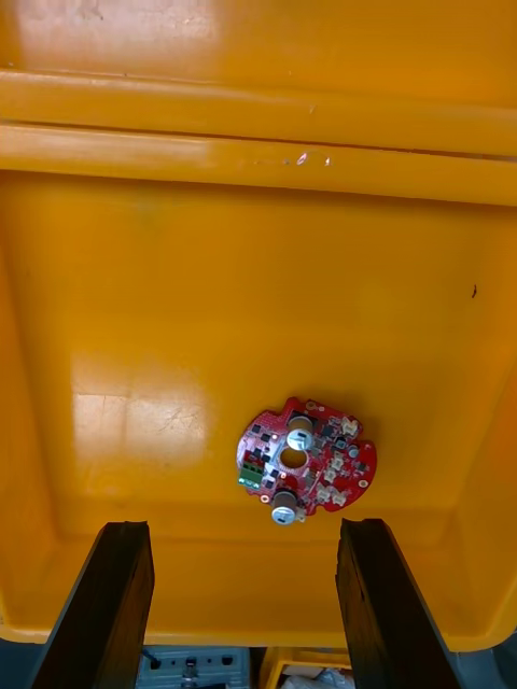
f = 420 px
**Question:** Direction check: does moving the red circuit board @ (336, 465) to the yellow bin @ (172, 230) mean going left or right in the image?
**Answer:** Left

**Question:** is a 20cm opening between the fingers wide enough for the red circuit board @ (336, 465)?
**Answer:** Yes

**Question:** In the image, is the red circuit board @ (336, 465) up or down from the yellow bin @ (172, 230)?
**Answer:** Down

